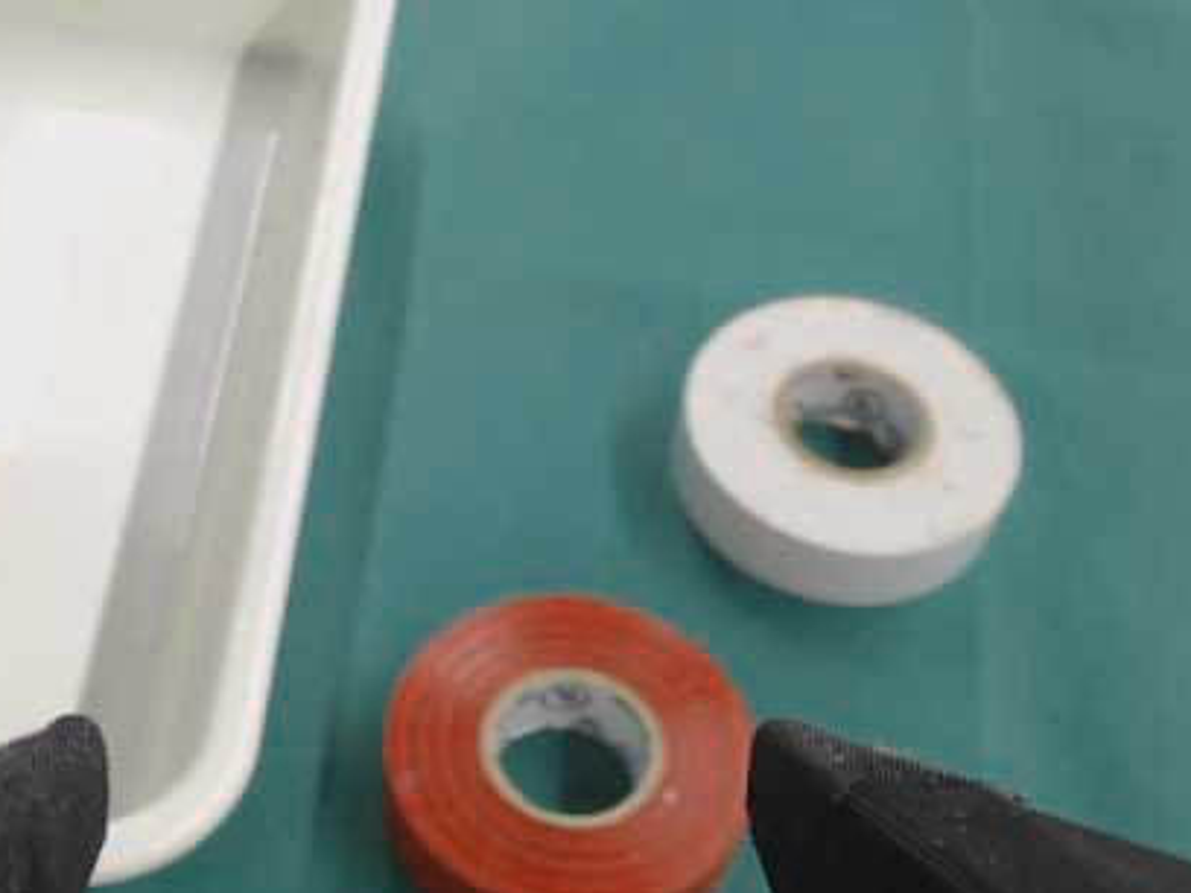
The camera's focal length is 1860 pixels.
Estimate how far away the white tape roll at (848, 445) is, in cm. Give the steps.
True size ≈ 7.4 cm
Opposite edges: (684, 398), (1005, 505)
Size in pixels = √((1005 − 684)² + (505 − 398)²) = 338 px
Distance from the camera = focal length × true size ÷ size in pixels = 1860 × 7.4 ÷ 338 = 40.7 cm
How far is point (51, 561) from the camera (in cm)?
39.9
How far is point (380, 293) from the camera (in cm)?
45.1
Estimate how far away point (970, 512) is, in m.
0.403
